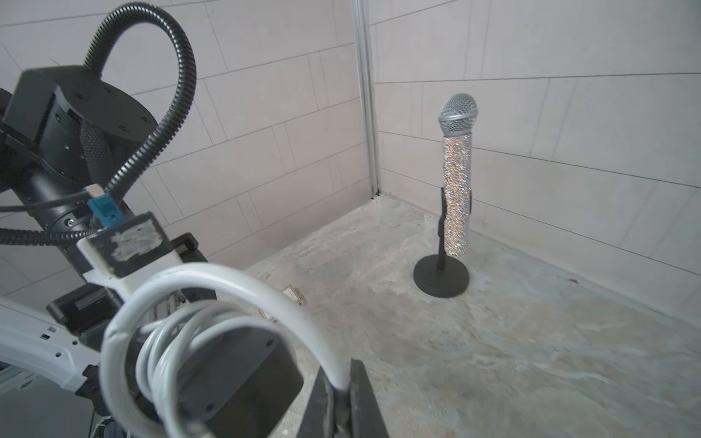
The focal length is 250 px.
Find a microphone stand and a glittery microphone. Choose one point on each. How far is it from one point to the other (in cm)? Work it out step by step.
Microphone stand: at (441, 276), depth ~ 53.1 cm
Glittery microphone: at (458, 111), depth ~ 33.0 cm
Offset in the image plane ~ 24.8 cm
Depth offset = 53.1 - 33.0 = 20.1 cm
Distance = sqrt(offset in the image plane**2 + depth offset**2) = sqrt(24.8**2 + 20.1**2) = 31.9 cm
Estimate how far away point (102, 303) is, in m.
0.191
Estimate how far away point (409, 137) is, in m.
0.709
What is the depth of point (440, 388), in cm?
38.3
